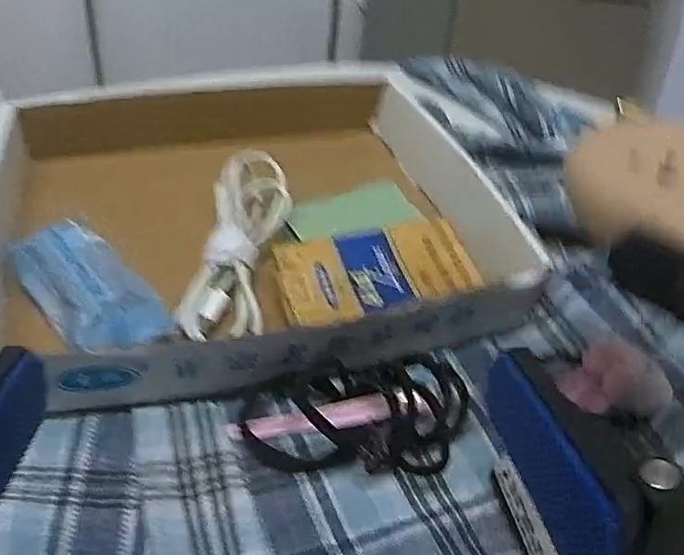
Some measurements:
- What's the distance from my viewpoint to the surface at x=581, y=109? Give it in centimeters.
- 48.3 cm
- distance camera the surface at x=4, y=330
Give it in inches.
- 8.5 in
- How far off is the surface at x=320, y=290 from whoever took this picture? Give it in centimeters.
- 24.4 cm
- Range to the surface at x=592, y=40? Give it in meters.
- 1.091 m
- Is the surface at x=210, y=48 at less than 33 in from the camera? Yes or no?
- no
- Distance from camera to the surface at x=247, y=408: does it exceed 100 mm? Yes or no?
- yes
